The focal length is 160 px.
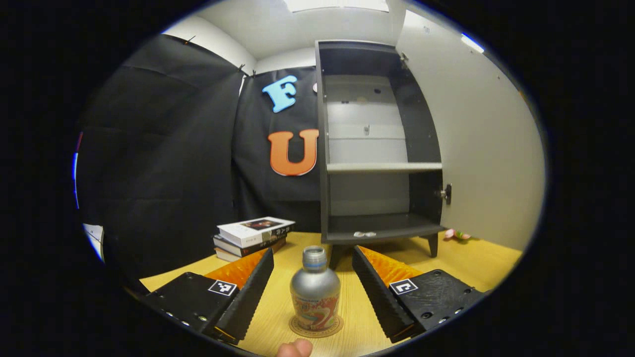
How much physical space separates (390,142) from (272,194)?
2.120 feet

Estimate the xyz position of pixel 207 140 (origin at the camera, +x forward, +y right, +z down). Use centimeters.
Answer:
(68.1, -57.9, -23.6)

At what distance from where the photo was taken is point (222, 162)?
76.7cm

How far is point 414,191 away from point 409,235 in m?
0.265

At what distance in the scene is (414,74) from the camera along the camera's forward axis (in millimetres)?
352

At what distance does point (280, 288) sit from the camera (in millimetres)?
292

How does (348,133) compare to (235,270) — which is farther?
(348,133)

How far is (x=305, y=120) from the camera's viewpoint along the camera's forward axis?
2.785ft

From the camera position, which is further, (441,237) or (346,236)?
(441,237)

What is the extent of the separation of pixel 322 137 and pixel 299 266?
0.424 metres

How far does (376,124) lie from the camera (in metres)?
0.599

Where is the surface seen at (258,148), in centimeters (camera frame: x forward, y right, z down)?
(85.4, -32.7, -20.5)

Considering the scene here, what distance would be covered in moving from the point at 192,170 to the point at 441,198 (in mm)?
995

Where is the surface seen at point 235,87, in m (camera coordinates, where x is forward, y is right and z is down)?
(0.832, -0.559, -0.731)

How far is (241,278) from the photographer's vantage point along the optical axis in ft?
0.276

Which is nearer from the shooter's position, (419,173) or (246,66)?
(419,173)

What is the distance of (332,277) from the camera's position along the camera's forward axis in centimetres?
15.9

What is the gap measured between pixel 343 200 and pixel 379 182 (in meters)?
0.166

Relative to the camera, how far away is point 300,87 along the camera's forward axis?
0.899 m

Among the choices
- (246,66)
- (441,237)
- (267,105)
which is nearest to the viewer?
(441,237)

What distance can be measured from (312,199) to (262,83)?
39.91 inches

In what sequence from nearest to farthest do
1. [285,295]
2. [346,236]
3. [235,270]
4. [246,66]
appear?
[235,270]
[285,295]
[346,236]
[246,66]

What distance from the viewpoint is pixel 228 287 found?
0.063 m
